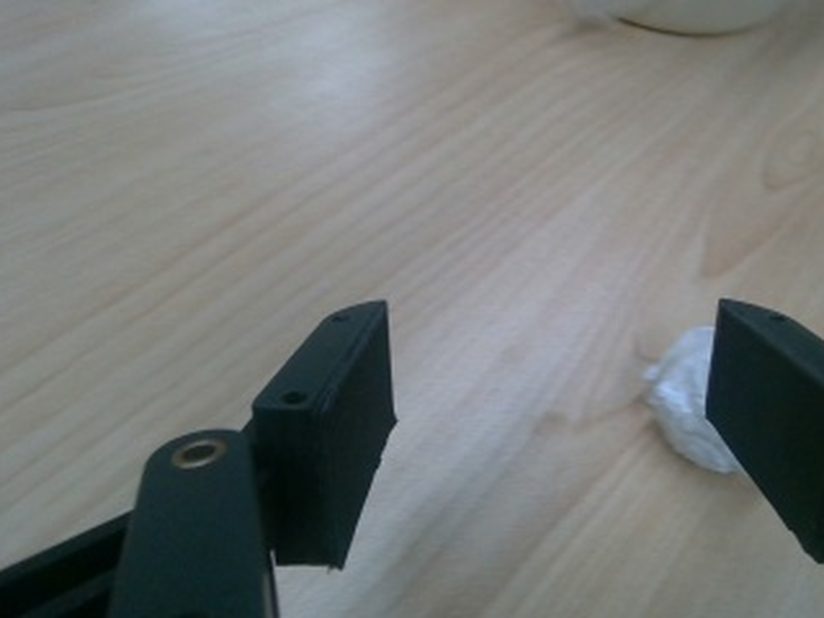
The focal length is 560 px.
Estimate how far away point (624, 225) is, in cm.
20.8
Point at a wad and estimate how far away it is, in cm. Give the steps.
Location: (686, 392)
Opposite edges: (674, 343), (701, 466)
Apparent span = √((701 - 674)² + (466 - 343)²) = 126 px
Actual span ≈ 3.7 cm
Depth = focal length · actual span / apparent span = 560 · 3.7 / 126 = 16.4 cm
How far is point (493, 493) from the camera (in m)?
0.152
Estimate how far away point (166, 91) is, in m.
0.226
